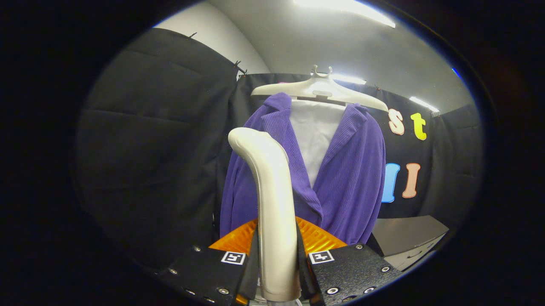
Measure how far the garment steamer at [272, 204] and the white inner panel at [317, 131] are from each other.
a) 23.1cm
b) 11.0cm
a
The garment steamer at [272, 204] is how far from the camera?
a) 10.5cm
b) 2.7cm
c) 5.3cm
d) 20.5cm
a
How far back from the lens is the white inner panel at [317, 131]?
a) 28.9cm
b) 60.5cm
c) 126.9cm
a
Find the depth of the spot at [190, 75].
a) 24.2cm
b) 55.9cm
c) 36.8cm
d) 84.8cm
b
For this image, determine the depth of the spot at [223, 80].
a) 84.2cm
b) 158.1cm
a
